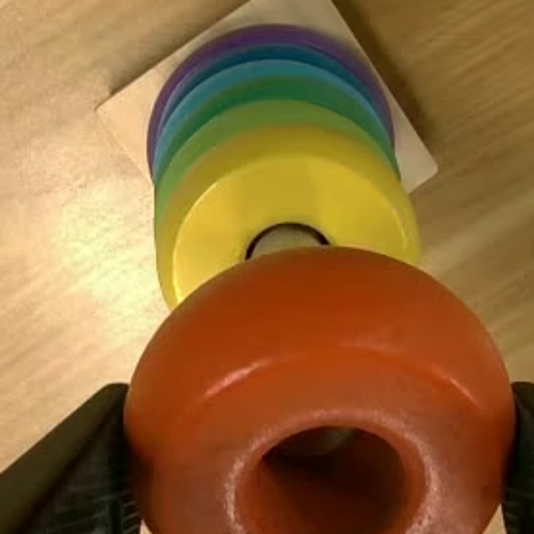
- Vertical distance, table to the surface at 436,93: 0.0 cm
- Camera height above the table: 26.6 cm
